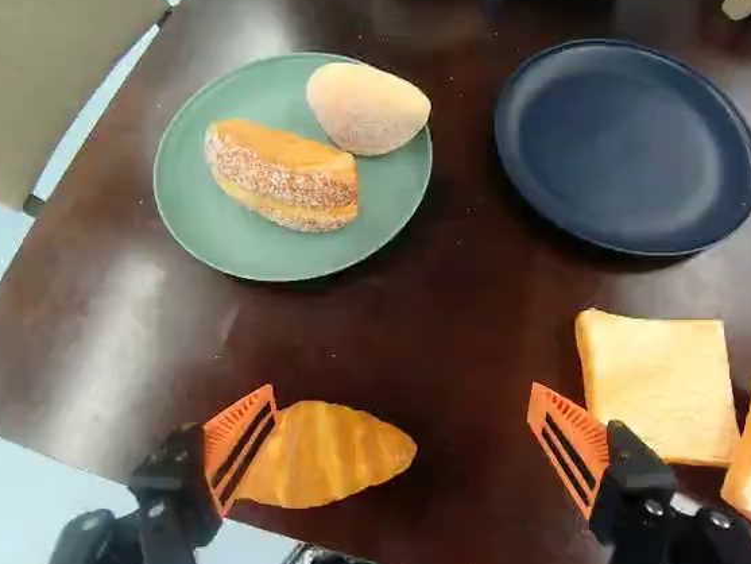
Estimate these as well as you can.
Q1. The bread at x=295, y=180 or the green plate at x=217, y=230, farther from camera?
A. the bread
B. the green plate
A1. B

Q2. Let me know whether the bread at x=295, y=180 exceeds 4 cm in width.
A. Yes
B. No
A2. A

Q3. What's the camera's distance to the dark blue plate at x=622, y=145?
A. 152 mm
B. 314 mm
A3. B

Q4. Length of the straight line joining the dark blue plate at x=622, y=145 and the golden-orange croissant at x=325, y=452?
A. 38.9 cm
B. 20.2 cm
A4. A

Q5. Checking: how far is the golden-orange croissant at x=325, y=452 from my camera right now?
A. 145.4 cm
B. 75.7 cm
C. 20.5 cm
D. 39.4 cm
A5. C

